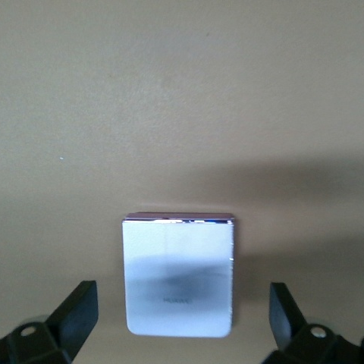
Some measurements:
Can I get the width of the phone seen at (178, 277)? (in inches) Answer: 2.9 in.
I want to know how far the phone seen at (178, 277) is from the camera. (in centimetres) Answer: 19.8 cm.
